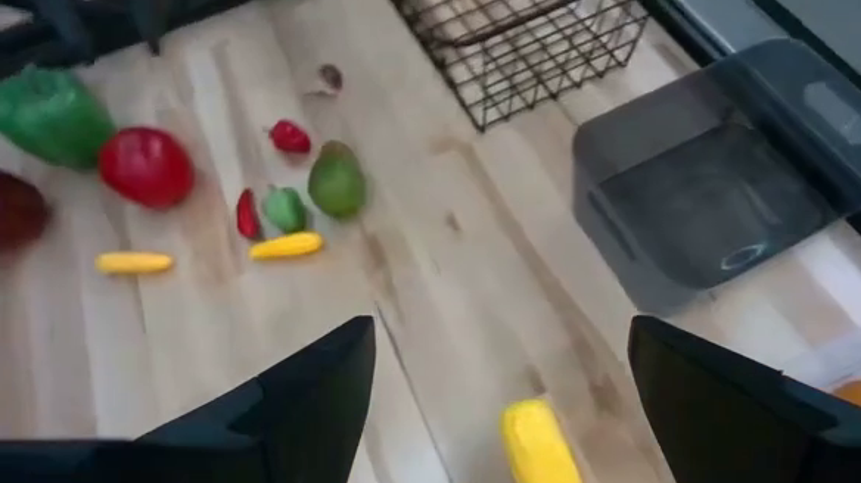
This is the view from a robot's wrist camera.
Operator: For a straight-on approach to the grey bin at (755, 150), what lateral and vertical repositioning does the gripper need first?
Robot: Right by 230 mm; up by 1 mm
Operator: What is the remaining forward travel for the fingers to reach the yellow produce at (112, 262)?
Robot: 268 mm
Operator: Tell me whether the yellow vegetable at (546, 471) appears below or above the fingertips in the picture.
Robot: Below
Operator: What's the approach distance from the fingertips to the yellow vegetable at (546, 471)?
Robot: 129 mm
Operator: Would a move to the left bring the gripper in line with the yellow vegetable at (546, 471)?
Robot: No
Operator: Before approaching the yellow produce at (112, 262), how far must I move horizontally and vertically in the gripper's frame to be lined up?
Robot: Left by 304 mm; down by 83 mm
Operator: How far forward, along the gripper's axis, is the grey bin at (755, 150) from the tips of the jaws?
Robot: 315 mm
